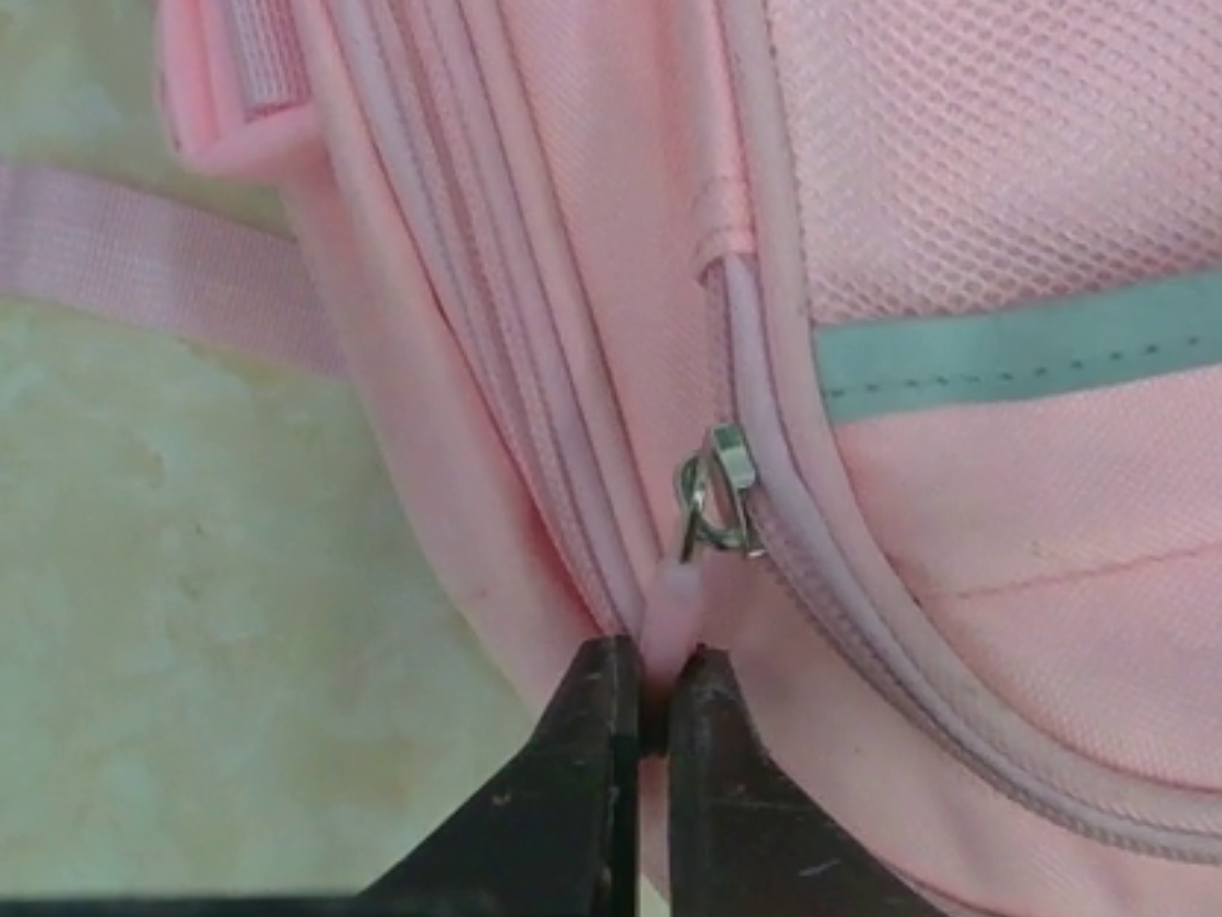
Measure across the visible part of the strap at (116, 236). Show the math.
Actual size ≈ 2.6 cm
Endpoints: (95, 313), (130, 188)
Size in the image = √((130 - 95)² + (313 - 188)²) = 130 px
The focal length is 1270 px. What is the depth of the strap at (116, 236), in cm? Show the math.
Depth = focal length · actual size / size in the image = 1270 · 2.6 / 130 = 25.4 cm
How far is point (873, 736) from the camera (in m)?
0.155
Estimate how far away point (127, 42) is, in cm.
25.1
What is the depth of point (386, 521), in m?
0.250
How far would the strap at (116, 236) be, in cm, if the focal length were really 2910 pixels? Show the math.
Depth = focal length · actual size / size in the image = 2910 · 2.6 / 130 = 58.2 cm
